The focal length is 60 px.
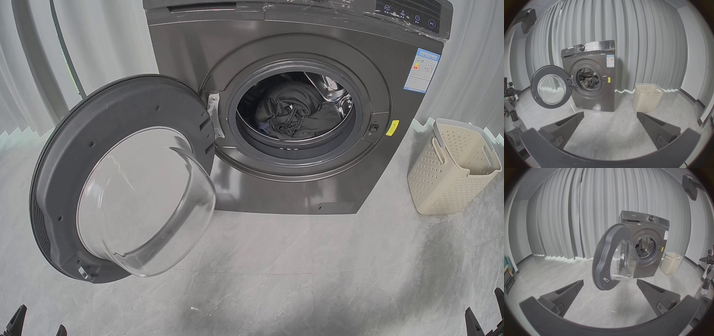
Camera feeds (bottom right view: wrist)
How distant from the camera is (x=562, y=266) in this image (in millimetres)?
981

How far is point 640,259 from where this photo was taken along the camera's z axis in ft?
2.086

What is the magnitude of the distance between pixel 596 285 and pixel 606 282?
0.055 metres

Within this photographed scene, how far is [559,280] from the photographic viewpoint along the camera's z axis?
2.148 ft

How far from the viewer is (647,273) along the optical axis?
698 millimetres

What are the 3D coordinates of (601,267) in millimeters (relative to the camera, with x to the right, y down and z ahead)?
(-28, 58, 216)

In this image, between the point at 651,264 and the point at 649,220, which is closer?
the point at 649,220

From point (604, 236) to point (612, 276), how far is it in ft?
0.671

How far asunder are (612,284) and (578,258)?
1237mm

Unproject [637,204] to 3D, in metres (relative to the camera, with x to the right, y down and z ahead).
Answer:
(0.510, -0.855, 0.759)

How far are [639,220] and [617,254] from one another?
42.1 centimetres

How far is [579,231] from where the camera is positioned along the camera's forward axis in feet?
3.284

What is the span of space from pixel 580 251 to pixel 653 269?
139.7 centimetres

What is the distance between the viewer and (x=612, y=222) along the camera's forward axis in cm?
97.1

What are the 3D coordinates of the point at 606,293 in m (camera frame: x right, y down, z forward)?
(-0.029, 0.482, 0.565)

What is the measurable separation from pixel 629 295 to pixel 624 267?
508mm

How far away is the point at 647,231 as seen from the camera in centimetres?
48.9

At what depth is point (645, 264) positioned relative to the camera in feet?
2.101

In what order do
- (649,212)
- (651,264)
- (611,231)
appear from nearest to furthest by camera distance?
(611,231)
(651,264)
(649,212)

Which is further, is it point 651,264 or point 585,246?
point 585,246

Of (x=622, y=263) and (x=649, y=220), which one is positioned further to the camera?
(x=649, y=220)

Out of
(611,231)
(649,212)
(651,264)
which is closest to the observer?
(611,231)

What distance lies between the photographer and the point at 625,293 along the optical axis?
1.847 ft
